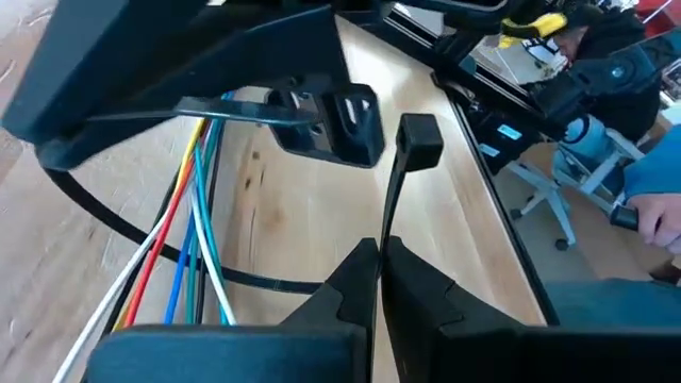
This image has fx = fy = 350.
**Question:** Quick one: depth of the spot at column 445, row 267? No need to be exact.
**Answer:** Approximately 9 inches.

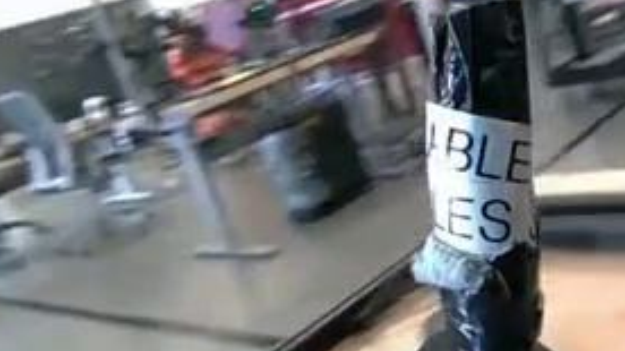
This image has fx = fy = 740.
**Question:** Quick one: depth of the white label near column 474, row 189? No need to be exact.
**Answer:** Approximately 3 inches.

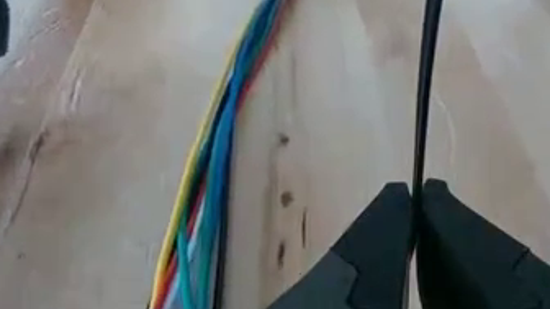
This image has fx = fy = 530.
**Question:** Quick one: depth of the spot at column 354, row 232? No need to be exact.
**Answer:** Approximately 3 inches.

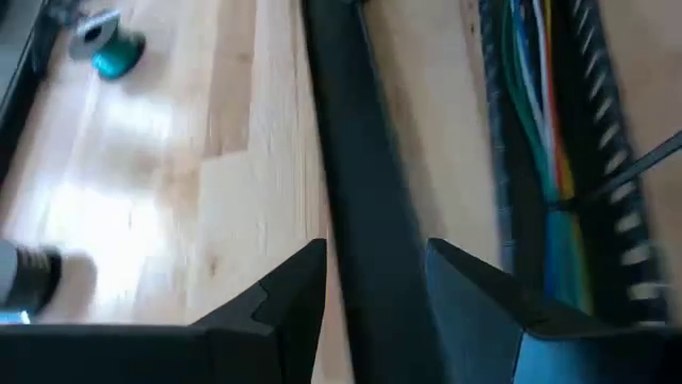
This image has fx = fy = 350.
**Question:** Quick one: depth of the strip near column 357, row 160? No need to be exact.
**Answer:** Approximately 9 inches.

